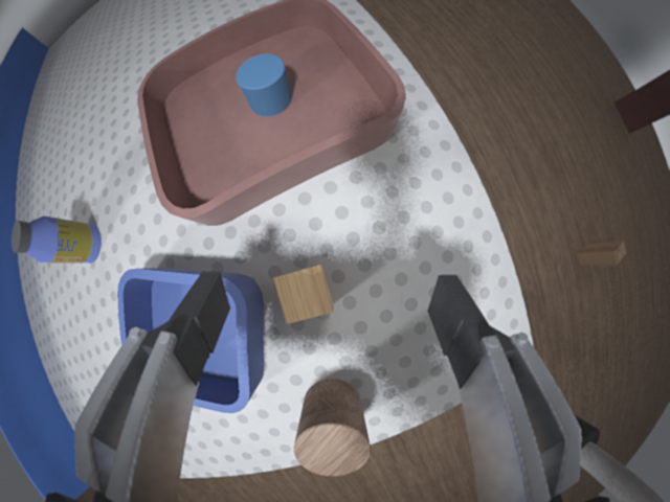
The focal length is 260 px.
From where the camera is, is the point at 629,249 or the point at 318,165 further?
the point at 629,249

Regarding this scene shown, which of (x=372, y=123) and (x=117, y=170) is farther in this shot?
(x=117, y=170)

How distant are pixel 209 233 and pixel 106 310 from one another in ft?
0.565

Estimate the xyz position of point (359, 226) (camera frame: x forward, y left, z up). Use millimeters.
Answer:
(219, -21, 21)

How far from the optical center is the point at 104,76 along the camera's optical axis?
0.227 metres

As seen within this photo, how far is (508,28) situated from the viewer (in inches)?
45.52

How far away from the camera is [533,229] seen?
42.84 inches

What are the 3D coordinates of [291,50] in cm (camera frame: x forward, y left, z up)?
(22.4, 4.8, 21.9)

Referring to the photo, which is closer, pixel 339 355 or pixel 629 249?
pixel 339 355

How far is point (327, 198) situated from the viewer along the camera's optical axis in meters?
0.220

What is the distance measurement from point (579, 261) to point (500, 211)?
706mm

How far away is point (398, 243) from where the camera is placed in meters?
0.219

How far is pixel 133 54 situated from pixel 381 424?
583 millimetres

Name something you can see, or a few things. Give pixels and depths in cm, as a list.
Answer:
- cube [304,294]: 18.2 cm
- tray [221,366]: 21.0 cm
- cylinder [332,429]: 14.1 cm
- bottle [57,241]: 14.9 cm

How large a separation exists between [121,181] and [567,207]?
6.092 ft

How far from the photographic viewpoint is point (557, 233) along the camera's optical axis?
3.573 feet

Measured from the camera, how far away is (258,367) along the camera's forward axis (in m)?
0.194

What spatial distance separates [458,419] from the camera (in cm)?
104.5
